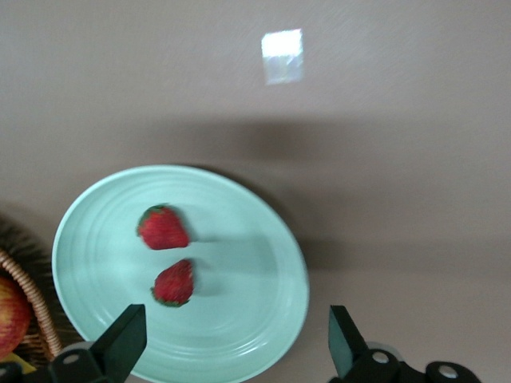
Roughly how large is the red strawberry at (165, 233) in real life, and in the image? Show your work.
Physical span ≈ 3.5 cm
Edge pixels: (145, 210), (176, 246)
Span in pixels = √((176 - 145)² + (246 - 210)²) = 48 px
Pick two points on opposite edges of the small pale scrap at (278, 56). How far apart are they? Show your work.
Physical span ≈ 2.5 cm
Edge pixels: (262, 59), (301, 54)
Span in pixels = √((301 - 262)² + (59 - 54)²) = 39 px
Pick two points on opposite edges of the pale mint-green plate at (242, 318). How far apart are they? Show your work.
Physical span ≈ 19.1 cm
Edge pixels: (53, 274), (306, 274)
Span in pixels = 306 - 53 = 253 px
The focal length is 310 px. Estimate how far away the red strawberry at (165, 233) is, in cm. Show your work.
Distance from the camera = focal length · physical span / span in pixels = 310 · 3.5 / 48 = 22.6 cm
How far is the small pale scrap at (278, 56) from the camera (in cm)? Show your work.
Distance from the camera = focal length · physical span / span in pixels = 310 · 2.5 / 39 = 19.9 cm
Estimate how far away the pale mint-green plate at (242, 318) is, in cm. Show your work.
Distance from the camera = focal length · physical span / span in pixels = 310 · 19.1 / 253 = 23.4 cm
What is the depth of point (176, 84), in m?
0.211
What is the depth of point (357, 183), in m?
0.222
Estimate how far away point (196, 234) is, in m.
0.238
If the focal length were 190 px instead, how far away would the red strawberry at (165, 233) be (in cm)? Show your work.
Distance from the camera = focal length · physical span / span in pixels = 190 · 3.5 / 48 = 13.9 cm
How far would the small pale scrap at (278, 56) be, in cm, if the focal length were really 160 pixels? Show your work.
Distance from the camera = focal length · physical span / span in pixels = 160 · 2.5 / 39 = 10.3 cm
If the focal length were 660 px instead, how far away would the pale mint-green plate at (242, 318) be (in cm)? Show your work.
Distance from the camera = focal length · physical span / span in pixels = 660 · 19.1 / 253 = 49.8 cm
